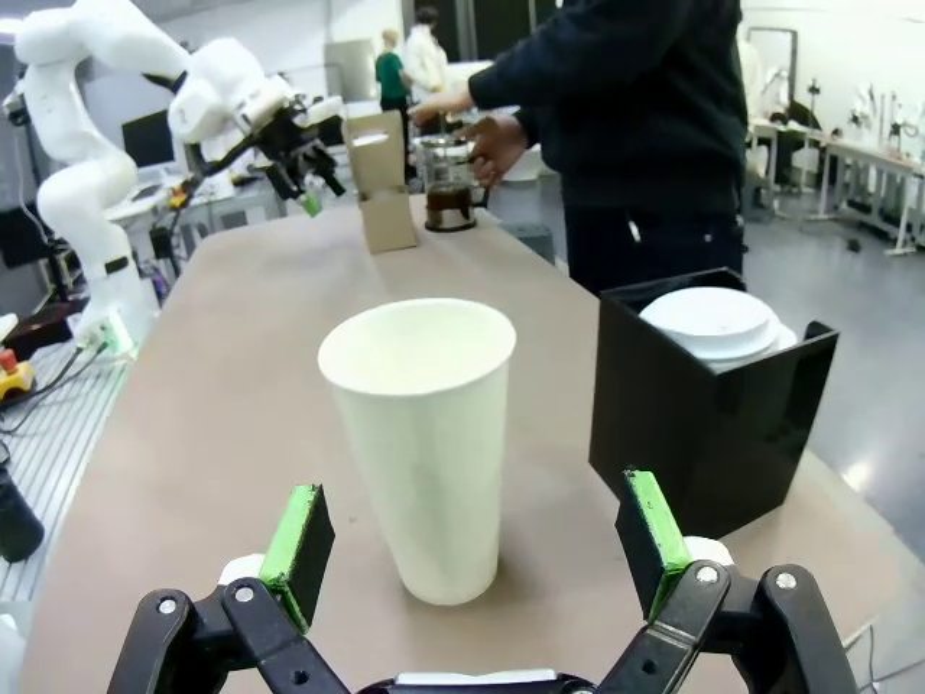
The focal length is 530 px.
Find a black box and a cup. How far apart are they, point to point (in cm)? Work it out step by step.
Black box: at (708, 420), depth ≈ 24.5 cm
Cup: at (427, 435), depth ≈ 20.9 cm
Offset in the image plane ≈ 13.8 cm
Depth offset = 24.5 − 20.9 = 3.6 cm
Straight-line distance = √(offset in the image plane² + depth offset²) = √(13.8² + 3.6²) = 14.3 cm
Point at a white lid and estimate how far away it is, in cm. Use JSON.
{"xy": [711, 323], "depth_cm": 27.1}
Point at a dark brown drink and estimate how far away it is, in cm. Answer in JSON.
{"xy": [450, 216], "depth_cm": 93.4}
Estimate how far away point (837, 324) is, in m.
2.37
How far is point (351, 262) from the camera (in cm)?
83.9
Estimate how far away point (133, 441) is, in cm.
45.1
